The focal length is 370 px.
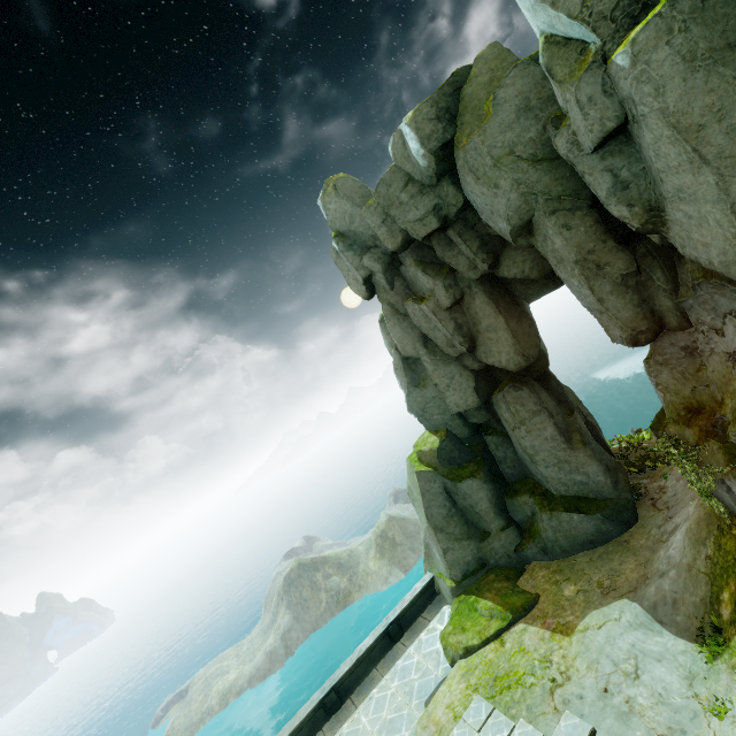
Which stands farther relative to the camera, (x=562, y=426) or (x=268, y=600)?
(x=268, y=600)

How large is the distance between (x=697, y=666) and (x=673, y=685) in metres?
0.76

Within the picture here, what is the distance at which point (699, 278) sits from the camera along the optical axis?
26.1 ft

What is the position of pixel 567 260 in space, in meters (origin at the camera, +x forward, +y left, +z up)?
(9.95, -5.40, 2.91)

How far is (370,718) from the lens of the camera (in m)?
14.1

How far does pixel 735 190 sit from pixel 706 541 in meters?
8.63

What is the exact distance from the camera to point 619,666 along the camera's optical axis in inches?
387

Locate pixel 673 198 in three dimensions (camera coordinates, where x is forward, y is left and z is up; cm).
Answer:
(697, -579, 321)

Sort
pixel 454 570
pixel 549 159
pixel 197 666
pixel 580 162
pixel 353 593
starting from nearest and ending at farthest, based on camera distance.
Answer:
pixel 580 162
pixel 549 159
pixel 454 570
pixel 353 593
pixel 197 666

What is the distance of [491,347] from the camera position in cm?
1546

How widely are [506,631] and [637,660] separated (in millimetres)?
4375

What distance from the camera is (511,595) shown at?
46.4ft

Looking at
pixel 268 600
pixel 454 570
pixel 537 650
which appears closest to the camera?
pixel 537 650

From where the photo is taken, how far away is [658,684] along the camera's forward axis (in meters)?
8.95

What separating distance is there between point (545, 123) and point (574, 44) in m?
2.49

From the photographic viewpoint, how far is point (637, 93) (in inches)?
239

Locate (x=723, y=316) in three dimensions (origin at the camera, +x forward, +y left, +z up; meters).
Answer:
(8.11, -7.84, 1.13)

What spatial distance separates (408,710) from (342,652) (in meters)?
35.5

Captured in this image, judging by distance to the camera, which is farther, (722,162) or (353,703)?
(353,703)

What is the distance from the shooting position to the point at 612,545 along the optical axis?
13578 millimetres

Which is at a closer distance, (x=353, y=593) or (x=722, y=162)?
(x=722, y=162)

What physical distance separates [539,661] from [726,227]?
492 inches

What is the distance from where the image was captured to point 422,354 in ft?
57.7
